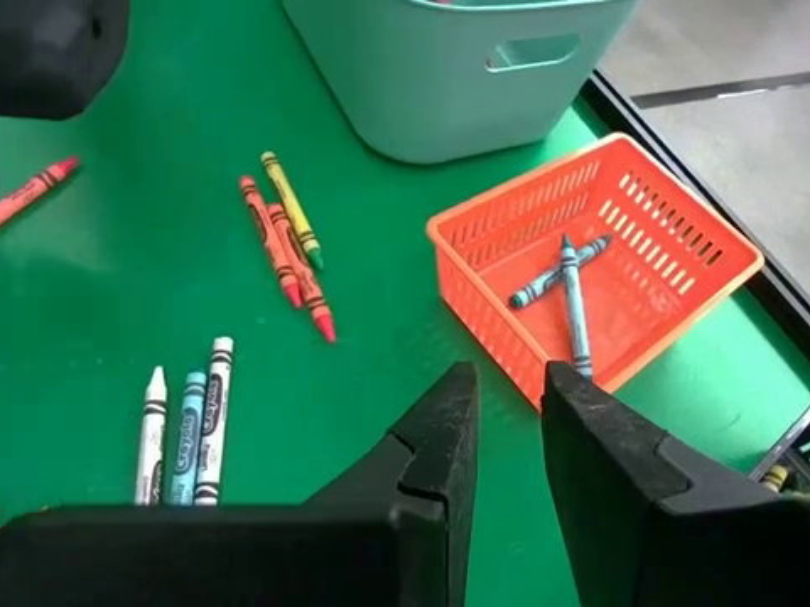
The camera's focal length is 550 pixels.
To find the orange basket located at (679, 260) in a copy of this photo flipped top-to-bottom, should you look on the left or right? Right.
Scanning the image from right to left, would you reach the yellow crayon located at (307, 238) after or before the gripper? After.
